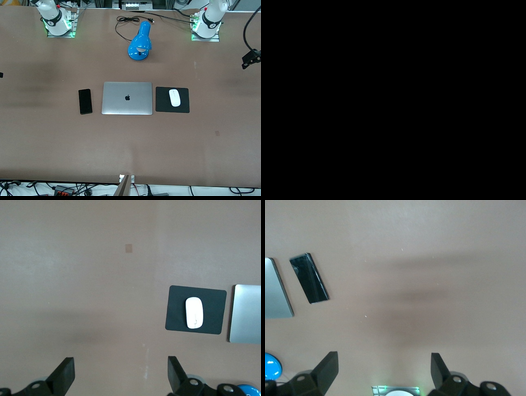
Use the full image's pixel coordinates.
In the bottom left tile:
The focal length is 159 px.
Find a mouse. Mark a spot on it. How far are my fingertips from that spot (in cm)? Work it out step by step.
Where the fingertips would meet: pixel (121, 359), depth ≈ 16.4 cm
Mouse: pixel (194, 313), depth ≈ 54.4 cm
Forward = object depth - fingertip depth = 54.4 - 16.4 = 38.0 cm
Right of the fingertips ≈ 22.7 cm
Down from the fingertips ≈ -1.7 cm
Total distance = √(forward² + right² + down²) = √(38.0² + 22.7² + (-1.7)²) = 44.3 cm
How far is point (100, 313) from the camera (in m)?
0.569
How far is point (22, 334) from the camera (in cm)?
57.6
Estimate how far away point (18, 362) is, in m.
0.587
